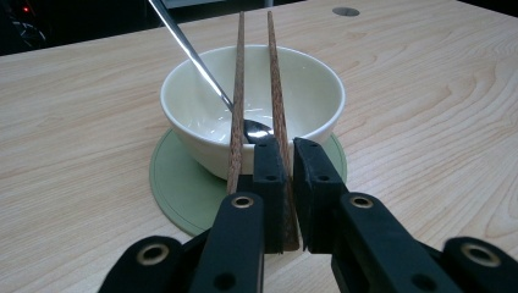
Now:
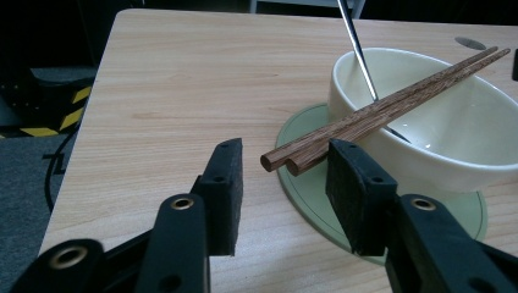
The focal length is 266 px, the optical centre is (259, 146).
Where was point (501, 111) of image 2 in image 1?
[325, 81]
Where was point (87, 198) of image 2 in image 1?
out of view
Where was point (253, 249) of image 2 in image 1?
hidden
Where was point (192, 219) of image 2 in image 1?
on the gripper
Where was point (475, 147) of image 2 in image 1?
[318, 116]
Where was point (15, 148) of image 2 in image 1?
out of view
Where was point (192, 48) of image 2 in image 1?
[65, 86]
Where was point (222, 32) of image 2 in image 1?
[99, 60]
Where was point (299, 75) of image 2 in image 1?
hidden
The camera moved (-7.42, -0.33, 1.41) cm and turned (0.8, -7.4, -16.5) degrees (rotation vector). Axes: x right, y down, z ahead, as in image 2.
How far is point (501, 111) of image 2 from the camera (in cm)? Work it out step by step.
Match in image 1: (325, 81)
Lens distortion: small
Corrected for the turn = (325, 81) rotated by (-0.8, 7.4, 16.5) degrees = (378, 109)
Parallax in x = 378 - 501 = -123 px
Pixels from centre = 378 - 259 = 119 px
Depth = (focal length * move right - pixels from centre * move ahead) / parallax = (266 * (-7.42) - 119 * 1.41) / (-123) = (-1973.72 - 167.79) / (-123) = -2141.51 / (-123) = 17.4 cm
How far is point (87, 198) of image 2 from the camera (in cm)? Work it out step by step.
Match in image 1: out of view, so can't triangulate
Depth: about 16.1 cm
